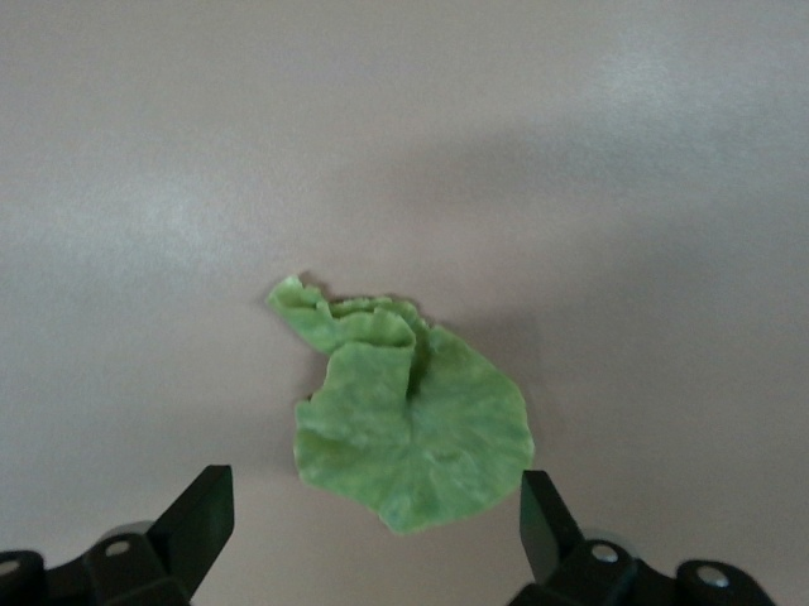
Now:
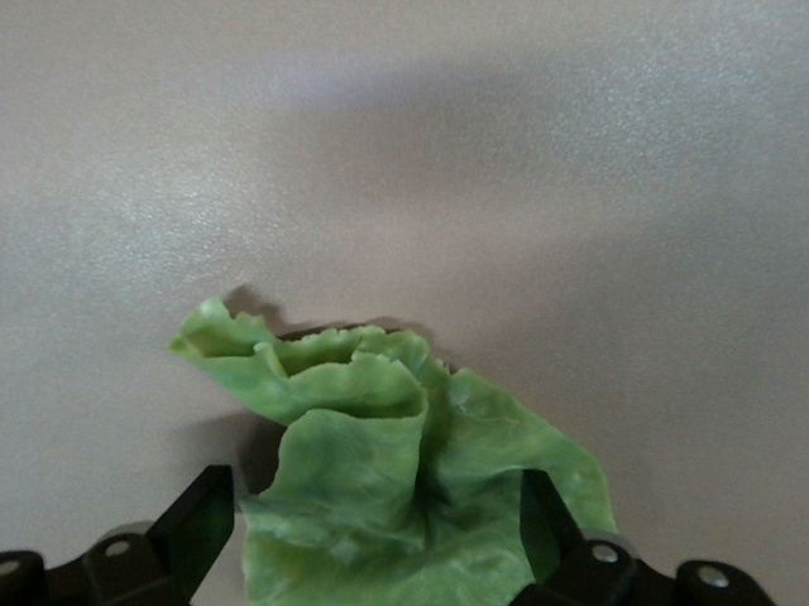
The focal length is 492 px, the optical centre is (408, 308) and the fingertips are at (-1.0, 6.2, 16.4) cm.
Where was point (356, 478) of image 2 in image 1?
[371, 387]
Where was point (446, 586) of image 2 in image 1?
[422, 469]
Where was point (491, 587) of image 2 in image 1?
[451, 472]
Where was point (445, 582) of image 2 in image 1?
[422, 466]
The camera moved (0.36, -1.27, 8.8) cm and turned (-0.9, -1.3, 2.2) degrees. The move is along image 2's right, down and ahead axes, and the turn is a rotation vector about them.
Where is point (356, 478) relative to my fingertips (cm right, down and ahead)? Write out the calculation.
In image 1: (371, 387)
Lens distortion: small
Corrected for the turn = (371, 387) rotated by (0.9, 1.3, -2.2) degrees = (385, 380)
Disparity in y = 380 - 478 = -98 px
Pixels from centre = 380 - 308 = 72 px
Depth = (focal length × move down - pixels from centre × move ahead) / disparity = (492 × (-1.27) - 72 × 8.8) / (-98) = (-624.84 - 633.6) / (-98) = -1258.44 / (-98) = 12.8 cm
Right of the camera = (x - centre x) × depth / focal length = (356 - 408) × 12.8 / 492 = -1.4 cm
Down from the camera = (y - centre y) × depth / focal length = (478 - 308) × 12.8 / 492 = 4.4 cm
From the fingertips = (right, down, depth) - fingertips = (-1.4, 4.4, 12.8) - (-1.0, 6.2, 16.4) = (-0.4, -1.8, -3.6) cm
Between the fingers? no
